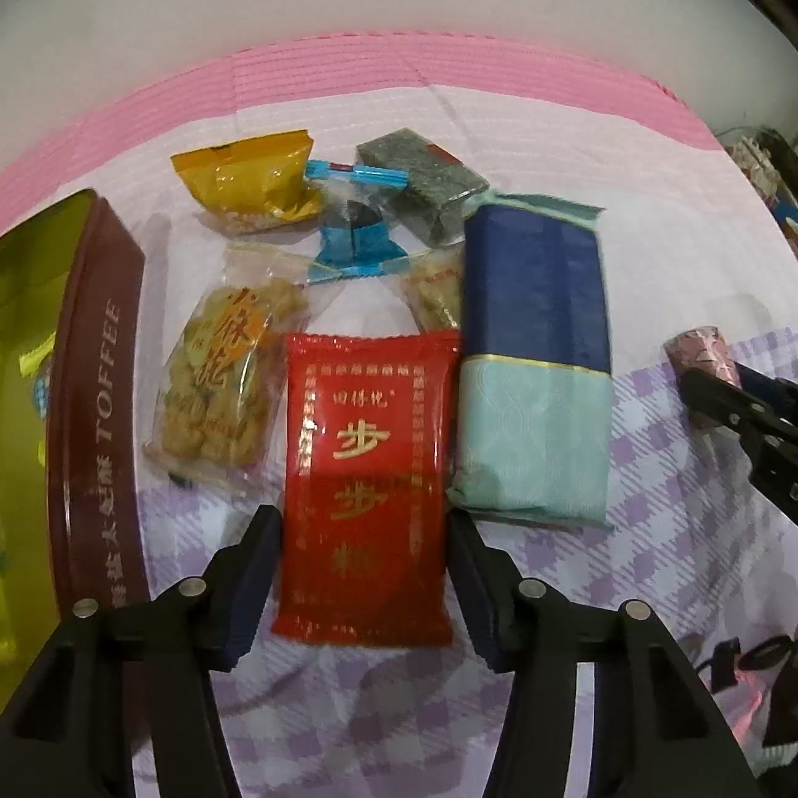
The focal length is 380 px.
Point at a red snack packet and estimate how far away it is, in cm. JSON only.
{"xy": [366, 491], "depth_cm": 11.4}
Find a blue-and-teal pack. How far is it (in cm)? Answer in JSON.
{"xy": [534, 369], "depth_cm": 10.2}
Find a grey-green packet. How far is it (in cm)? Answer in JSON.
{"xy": [421, 178], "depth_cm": 12.9}
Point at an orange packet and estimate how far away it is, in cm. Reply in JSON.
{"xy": [252, 178], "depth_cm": 12.8}
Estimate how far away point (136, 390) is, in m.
0.14
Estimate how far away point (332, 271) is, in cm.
14.5
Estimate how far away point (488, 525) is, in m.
0.12
